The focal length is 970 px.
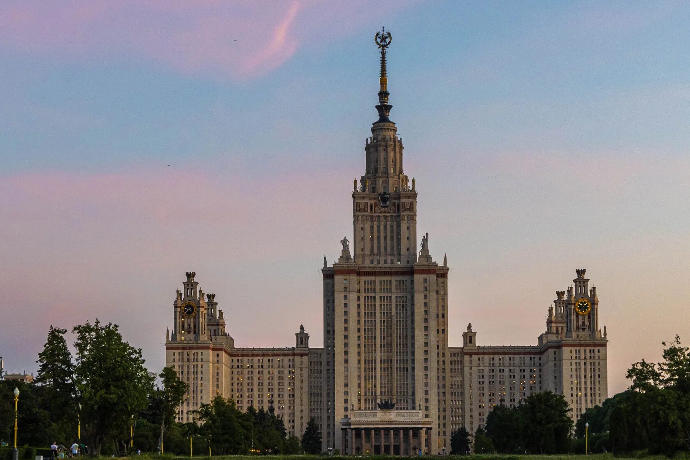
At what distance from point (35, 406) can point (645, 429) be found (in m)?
46.5

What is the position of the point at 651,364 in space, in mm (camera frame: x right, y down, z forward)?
(18518, 8135, 57727)

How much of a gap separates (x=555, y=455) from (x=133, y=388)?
28.1 meters

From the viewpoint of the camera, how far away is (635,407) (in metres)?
55.9

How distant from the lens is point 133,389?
193 ft

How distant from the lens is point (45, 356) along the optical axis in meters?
65.0

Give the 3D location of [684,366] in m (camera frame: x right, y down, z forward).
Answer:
(20.15, 8.07, 56.71)

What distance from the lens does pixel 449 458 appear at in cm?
6161

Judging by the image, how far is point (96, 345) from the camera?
5959 cm

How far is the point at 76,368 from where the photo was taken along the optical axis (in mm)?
59869

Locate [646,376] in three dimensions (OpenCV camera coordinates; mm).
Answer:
(17801, 8652, 56530)

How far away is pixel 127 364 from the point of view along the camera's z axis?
59.5 metres

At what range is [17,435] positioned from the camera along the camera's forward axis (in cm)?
6785

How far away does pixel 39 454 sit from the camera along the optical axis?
62049 mm

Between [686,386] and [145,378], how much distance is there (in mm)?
33793
